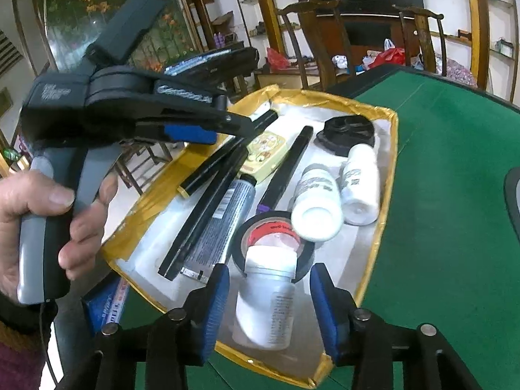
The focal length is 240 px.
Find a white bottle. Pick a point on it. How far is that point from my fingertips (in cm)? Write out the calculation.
Where the fingertips would meet: pixel (267, 276), depth: about 12.9 cm
White bottle: pixel (316, 217), depth: about 14.7 cm
Forward = object depth - fingertip depth = 14.7 - 12.9 = 1.8 cm
Right of the fingertips: about 3.1 cm
Down from the fingertips: about -3.3 cm
Straight-line distance = sqrt(forward^2 + right^2 + down^2) = sqrt(1.8^2 + 3.1^2 + (-3.3)^2) = 4.9 cm
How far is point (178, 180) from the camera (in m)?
0.218
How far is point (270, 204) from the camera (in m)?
0.193
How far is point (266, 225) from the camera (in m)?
0.164
